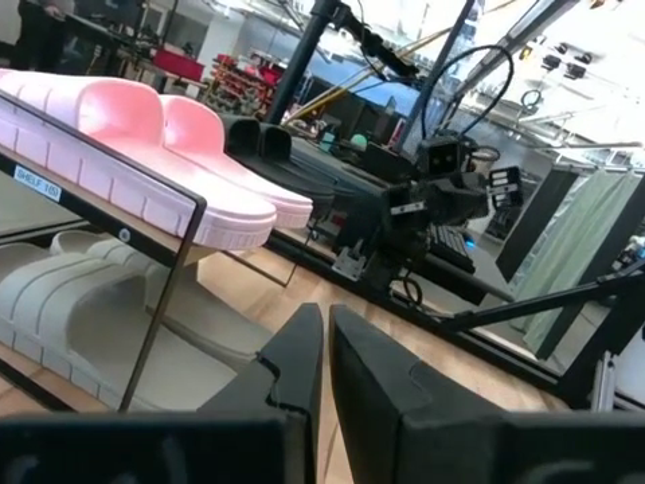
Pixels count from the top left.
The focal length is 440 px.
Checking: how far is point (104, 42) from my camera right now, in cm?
367.0
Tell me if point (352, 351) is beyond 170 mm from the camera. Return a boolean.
false
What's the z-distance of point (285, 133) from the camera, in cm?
61.1
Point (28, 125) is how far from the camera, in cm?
28.4
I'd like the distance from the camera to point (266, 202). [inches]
13.1
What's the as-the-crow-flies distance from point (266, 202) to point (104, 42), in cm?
420.2
